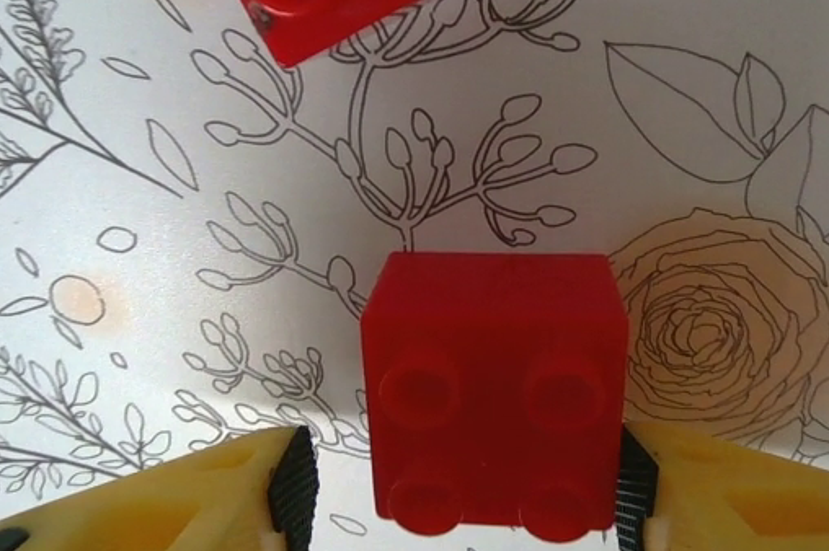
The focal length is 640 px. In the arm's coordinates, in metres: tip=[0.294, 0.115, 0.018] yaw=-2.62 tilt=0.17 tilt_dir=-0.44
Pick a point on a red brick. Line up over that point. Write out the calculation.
Red brick: at (493, 375)
Spot straight below the gripper: (463, 453)
Offset right in the image ≈ 0.005 m
Offset up in the image ≈ 0.020 m
Image right, in the arm's axes = (cos(yaw), sin(yaw)) = (cos(-2.62), sin(-2.62)) = (-0.867, -0.498)
Image up, in the arm's axes = (-sin(yaw), cos(yaw)) = (0.498, -0.867)
Move = offset right * image right + offset up * image up = 0.005 * (-0.867, -0.498) + 0.020 * (0.498, -0.867) = (0.006, -0.020) m
Target = tip + move = (0.294, 0.115) + (0.006, -0.020) = (0.300, 0.095) m
Distance to move = sqrt(0.006^2 + (-0.020)^2) = 0.021 m
Lined up before moving (within 0.02 m)? 0.021 >= 0.02, so no
